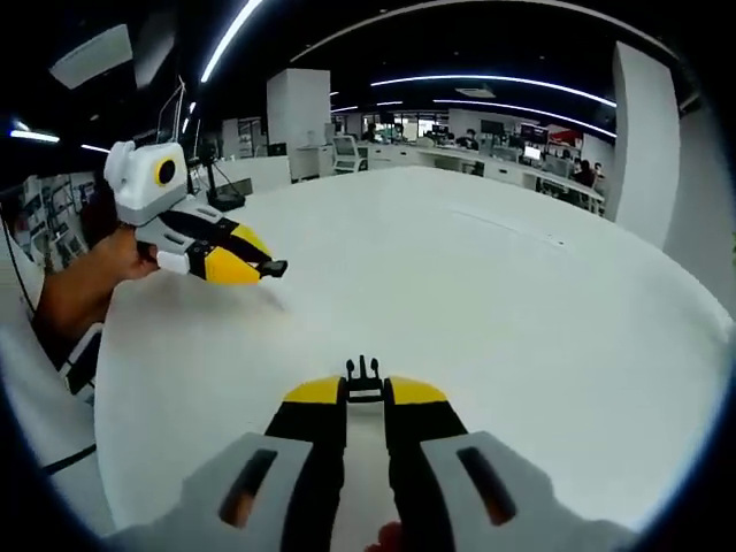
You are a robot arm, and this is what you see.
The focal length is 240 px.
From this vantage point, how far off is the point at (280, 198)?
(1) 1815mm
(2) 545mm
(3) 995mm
2
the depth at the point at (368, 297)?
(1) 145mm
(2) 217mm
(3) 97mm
2
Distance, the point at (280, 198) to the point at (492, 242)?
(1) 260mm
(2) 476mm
2
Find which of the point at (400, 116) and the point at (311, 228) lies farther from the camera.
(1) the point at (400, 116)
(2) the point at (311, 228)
1
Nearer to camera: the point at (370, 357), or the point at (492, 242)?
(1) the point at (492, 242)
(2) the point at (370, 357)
2
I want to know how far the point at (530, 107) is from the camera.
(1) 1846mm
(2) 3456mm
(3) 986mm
2
